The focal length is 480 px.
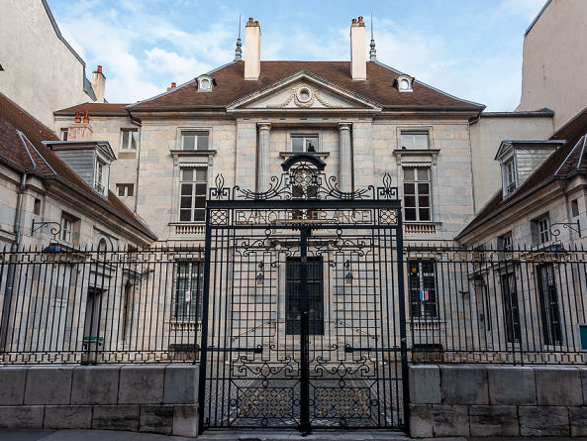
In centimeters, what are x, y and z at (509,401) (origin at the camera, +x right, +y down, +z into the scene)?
(293, 246, 657)

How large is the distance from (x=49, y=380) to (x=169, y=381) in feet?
5.54

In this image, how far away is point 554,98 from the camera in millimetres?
21166

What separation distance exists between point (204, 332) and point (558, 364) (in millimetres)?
5124

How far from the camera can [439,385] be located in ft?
21.8

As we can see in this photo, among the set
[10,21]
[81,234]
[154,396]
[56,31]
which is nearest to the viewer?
[154,396]

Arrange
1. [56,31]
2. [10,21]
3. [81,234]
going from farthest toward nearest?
1. [56,31]
2. [10,21]
3. [81,234]

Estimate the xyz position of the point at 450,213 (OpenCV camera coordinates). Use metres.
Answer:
(6.39, -0.28, 19.61)

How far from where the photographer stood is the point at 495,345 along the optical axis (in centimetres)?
1425

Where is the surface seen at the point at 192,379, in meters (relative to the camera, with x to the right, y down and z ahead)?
(-1.39, 2.18, 6.69)

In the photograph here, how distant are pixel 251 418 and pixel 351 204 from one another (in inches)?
139

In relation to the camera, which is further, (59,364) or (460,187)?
(460,187)

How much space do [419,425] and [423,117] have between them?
15.9 m

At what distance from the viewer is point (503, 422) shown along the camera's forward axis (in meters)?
6.54

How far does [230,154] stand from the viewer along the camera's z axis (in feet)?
66.2

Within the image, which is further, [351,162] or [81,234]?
[351,162]

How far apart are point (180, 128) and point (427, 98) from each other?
10662 mm

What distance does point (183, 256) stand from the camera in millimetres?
18406

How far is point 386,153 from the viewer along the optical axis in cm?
2010

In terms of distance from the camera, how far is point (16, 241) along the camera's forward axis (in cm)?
1212

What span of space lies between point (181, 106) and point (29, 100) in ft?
20.8

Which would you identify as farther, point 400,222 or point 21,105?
point 21,105

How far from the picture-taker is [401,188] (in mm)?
19796
